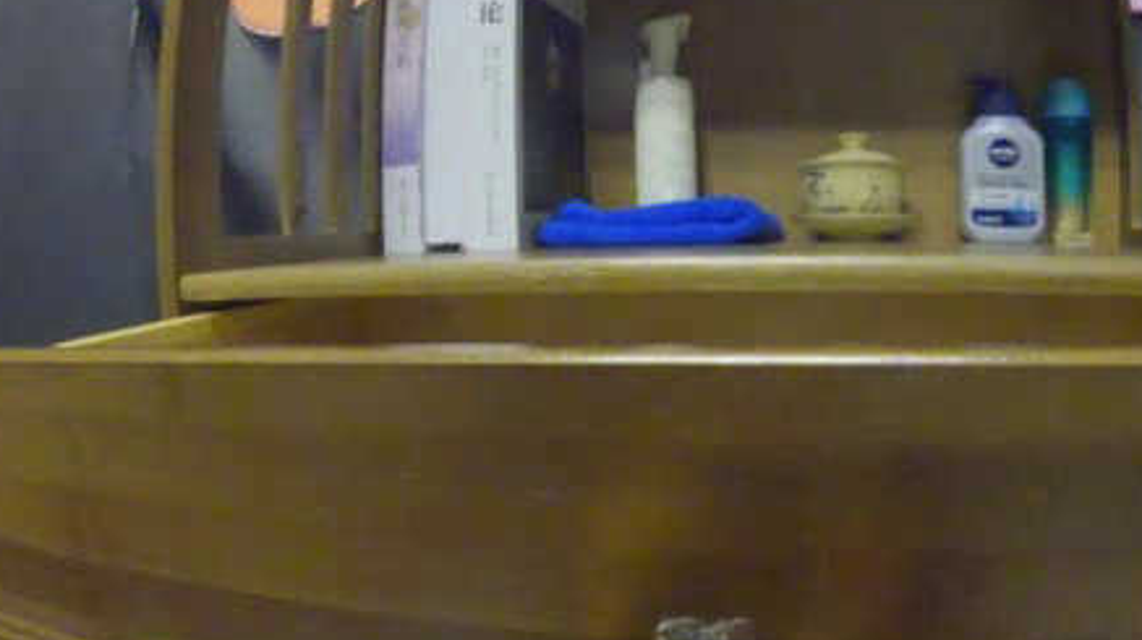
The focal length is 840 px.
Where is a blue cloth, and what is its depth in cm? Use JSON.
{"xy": [712, 220], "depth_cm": 50.3}
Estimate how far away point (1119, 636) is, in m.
0.13
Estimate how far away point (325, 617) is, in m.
0.14
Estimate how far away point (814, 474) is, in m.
0.13
